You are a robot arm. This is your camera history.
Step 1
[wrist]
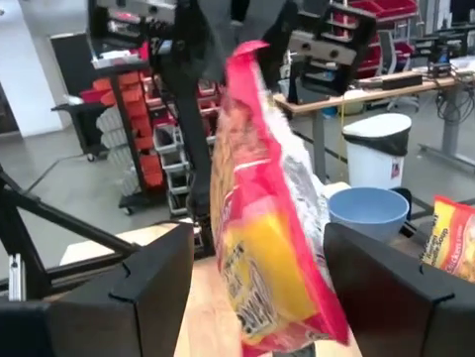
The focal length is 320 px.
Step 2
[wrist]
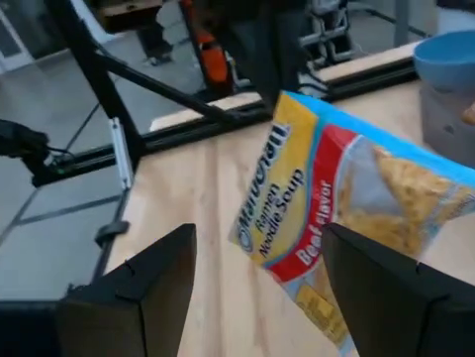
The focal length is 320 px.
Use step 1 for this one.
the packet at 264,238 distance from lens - 0.1m
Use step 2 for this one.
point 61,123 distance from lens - 3.3m
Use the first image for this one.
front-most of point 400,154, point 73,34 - point 400,154
